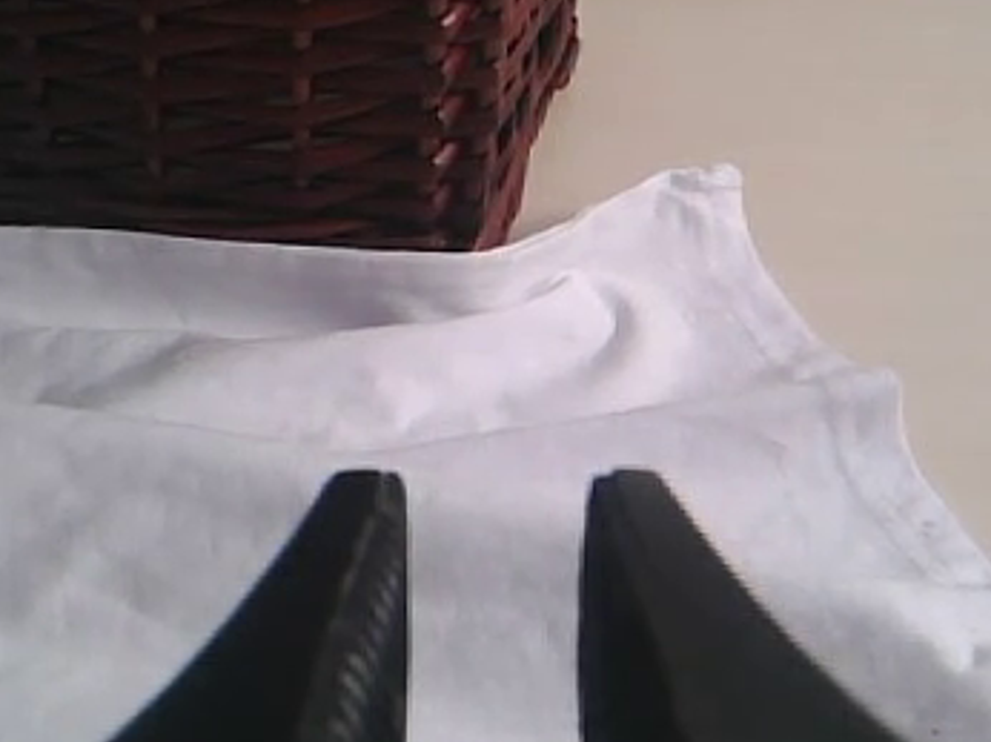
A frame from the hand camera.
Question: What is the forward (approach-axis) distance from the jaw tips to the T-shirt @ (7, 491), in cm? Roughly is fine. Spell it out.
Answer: Twenty centimetres

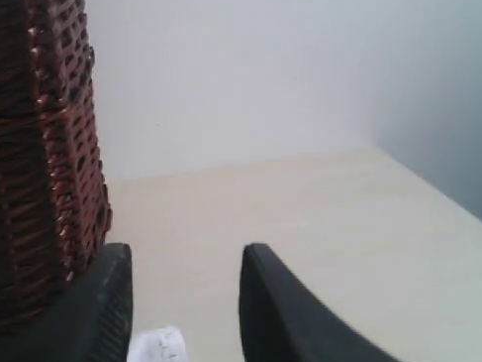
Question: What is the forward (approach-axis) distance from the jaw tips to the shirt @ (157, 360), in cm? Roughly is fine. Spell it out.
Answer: Twenty centimetres

